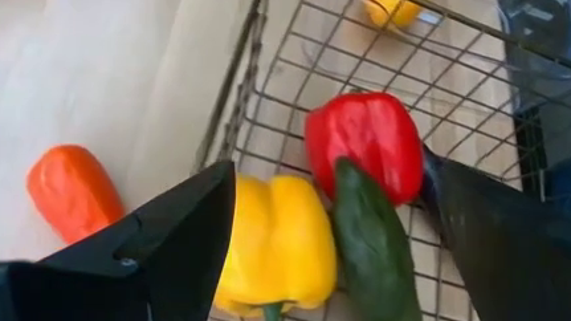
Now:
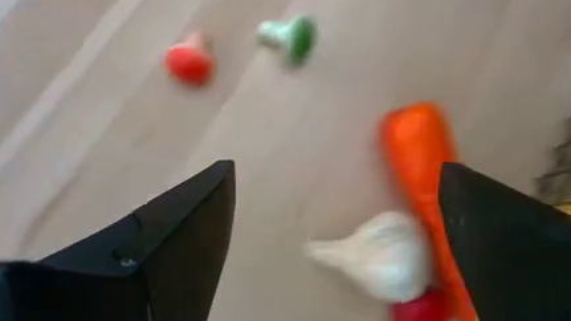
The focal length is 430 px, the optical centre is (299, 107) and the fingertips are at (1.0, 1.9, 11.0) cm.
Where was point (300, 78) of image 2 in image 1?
out of view
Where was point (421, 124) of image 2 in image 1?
[63, 163]
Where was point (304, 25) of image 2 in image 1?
out of view
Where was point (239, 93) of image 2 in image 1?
out of view
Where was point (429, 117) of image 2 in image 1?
[71, 157]
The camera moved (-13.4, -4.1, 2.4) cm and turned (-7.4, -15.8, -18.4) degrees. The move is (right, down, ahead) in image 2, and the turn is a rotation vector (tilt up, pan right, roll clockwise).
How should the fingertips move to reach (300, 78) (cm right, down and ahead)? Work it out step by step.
Match in image 1: out of view, so can't triangulate
Depth by eye ≈ 27.4 cm
Right of the camera = (x - centre x) × depth / focal length = (300 - 299) × 27.4 / 430 = 0.1 cm
Down from the camera = (y - centre y) × depth / focal length = (78 - 107) × 27.4 / 430 = -1.8 cm
From the fingertips = (right, down, depth) - fingertips = (0.1, -1.8, 27.4) - (1.0, 1.9, 11.0) = (-0.9, -3.7, 16.4) cm
If I closed now, would that point be between the fingertips? no
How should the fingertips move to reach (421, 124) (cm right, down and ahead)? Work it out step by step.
Match in image 1: (63, 163)
Lens distortion: small
Corrected for the turn = (63, 163) rotated by (7.4, 15.8, 18.4) degrees = (202, 53)
Parallax in x = 202 - 421 = -219 px
Pixels from centre = 202 - 299 = -97 px
Depth = (focal length × move right - pixels from centre × move ahead) / parallax = (430 × (-13.4) - (-97) × 2.4) / (-219) = (-5762 - (-232.8)) / (-219) = -5529.2 / (-219) = 25.2 cm
Right of the camera = (x - centre x) × depth / focal length = (421 - 299) × 25.2 / 430 = 7.1 cm
Down from the camera = (y - centre y) × depth / focal length = (124 - 107) × 25.2 / 430 = 1.0 cm
From the fingertips = (right, down, depth) - fingertips = (7.1, 1.0, 25.2) - (1.0, 1.9, 11.0) = (6.1, -0.9, 14.2) cm
If I closed now, would that point be between the fingertips? no
